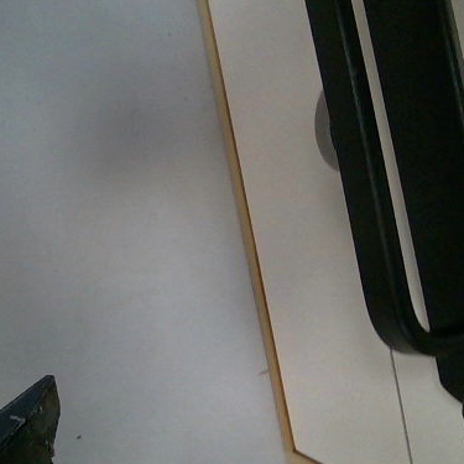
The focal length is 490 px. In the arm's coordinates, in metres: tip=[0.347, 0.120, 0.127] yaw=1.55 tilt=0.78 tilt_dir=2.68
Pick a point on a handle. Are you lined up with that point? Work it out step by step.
Handle: at (411, 163)
Spot straight below the gripper: (92, 368)
Error right in the image ≈ 0.065 m
Error up in the image ≈ 0.067 m
Image right, in the arm's axes = (cos(yaw), sin(yaw)) = (cos(1.55), sin(1.55)) = (0.021, 1.000)
Image up, in the arm's axes = (-sin(yaw), cos(yaw)) = (-1.000, 0.021)
Move = error right * image right + error up * image up = 0.065 * (0.021, 1.000) + 0.067 * (-1.000, 0.021) = (-0.066, 0.066) m
New position = tip + move = (0.347, 0.120) + (-0.066, 0.066) = (0.281, 0.186) m
Distance to move = sqrt((-0.066)^2 + 0.066^2) = 0.093 m
Lined up (within 0.02 m)? 0.093 >= 0.02, so no
